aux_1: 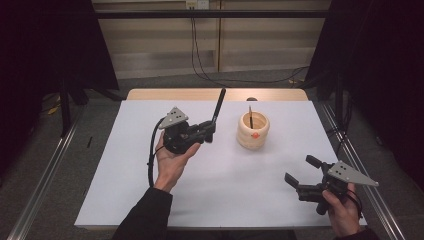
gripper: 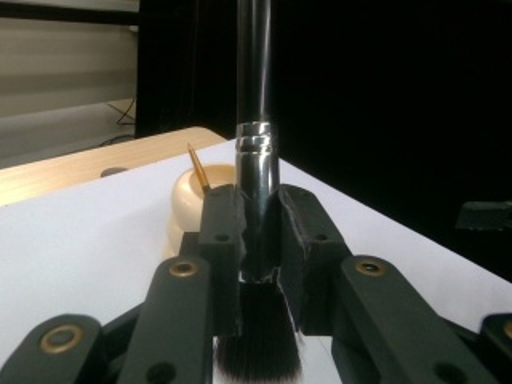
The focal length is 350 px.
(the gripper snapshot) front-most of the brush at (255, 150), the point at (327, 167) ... The brush at (255, 150)
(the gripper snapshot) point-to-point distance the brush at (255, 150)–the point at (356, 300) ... 0.041 metres
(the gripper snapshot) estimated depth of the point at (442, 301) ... 0.400 metres
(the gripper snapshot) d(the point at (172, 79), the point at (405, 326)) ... 1.469 metres
